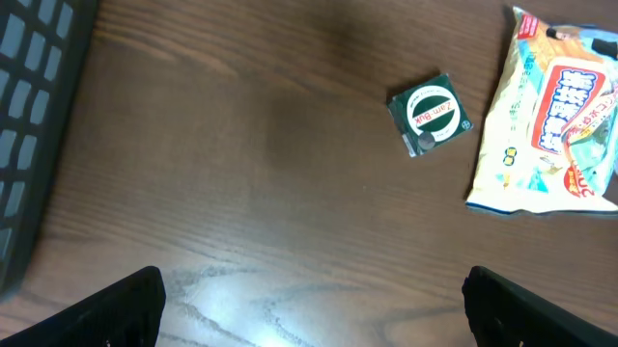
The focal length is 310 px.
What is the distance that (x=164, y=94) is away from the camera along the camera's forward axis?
30.2cm

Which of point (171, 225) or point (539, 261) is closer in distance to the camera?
point (171, 225)

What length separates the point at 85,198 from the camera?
0.287m

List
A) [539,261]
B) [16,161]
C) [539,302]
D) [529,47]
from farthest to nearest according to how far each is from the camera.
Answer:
1. [539,261]
2. [529,47]
3. [16,161]
4. [539,302]

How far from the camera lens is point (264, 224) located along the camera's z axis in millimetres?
304

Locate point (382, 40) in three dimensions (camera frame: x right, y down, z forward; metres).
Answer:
(0.075, -0.142, 0.331)

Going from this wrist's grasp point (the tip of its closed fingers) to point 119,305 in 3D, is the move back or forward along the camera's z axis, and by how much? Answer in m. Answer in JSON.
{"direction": "back", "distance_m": 0.019}

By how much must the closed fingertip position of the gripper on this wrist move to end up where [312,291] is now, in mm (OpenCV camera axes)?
(1, 81, 210)

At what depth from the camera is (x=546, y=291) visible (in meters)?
0.331

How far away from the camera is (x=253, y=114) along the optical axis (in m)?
0.310

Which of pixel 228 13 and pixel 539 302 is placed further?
pixel 228 13

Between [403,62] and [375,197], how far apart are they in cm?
14.6

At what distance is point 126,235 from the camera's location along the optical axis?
0.949 feet

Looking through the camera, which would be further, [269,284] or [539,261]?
[539,261]

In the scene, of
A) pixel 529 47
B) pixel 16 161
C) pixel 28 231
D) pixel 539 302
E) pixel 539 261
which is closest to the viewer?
pixel 539 302

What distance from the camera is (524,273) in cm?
33.0

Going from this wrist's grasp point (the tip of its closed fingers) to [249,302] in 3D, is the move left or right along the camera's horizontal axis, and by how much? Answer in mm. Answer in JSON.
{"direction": "left", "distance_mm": 58}

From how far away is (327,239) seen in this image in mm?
310

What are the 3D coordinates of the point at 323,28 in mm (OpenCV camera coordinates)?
(12, -151, 324)

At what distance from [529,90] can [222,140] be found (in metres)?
0.297

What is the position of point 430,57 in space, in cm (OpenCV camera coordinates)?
(12.7, -12.6, 33.5)

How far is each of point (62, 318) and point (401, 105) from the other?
29.2 centimetres

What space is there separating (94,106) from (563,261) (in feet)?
1.659

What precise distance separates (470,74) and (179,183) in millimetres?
324

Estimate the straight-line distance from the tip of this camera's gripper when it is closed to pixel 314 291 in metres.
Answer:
0.225

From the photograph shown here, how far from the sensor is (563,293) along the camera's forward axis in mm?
333

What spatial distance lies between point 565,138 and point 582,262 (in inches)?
6.04
